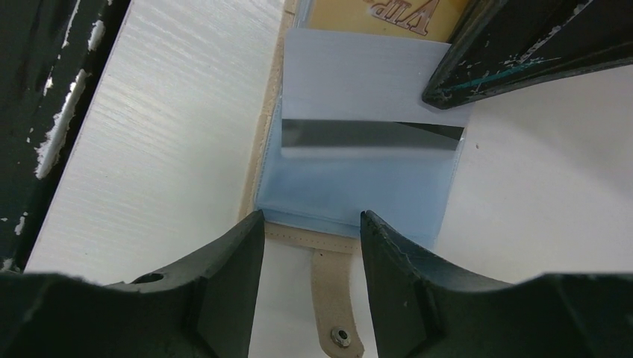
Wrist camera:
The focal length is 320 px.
1. Camera-to-dark grey card at (369, 135) range, in cm? Roughly is fine.
15 cm
2. Camera-to-surface at (575, 94) range, in cm? Roughly is fine.
18 cm
3. Camera-to-surface at (541, 341) range, in cm? Roughly is fine.
3 cm
4. Camera-to-surface at (398, 317) range, in cm? Roughly is fine.
8 cm
5. Camera-to-surface at (85, 61) range, in cm? Roughly is fine.
12 cm
6. Camera-to-surface at (337, 21) range, in cm? Roughly is fine.
13 cm
7. I'd like to know which is nearer the camera: the surface at (279, 179) or the surface at (44, 328).
the surface at (44, 328)
8. Between the surface at (541, 341) and the dark grey card at (369, 135), what's the distance, in cm? Roughly is fine.
12 cm
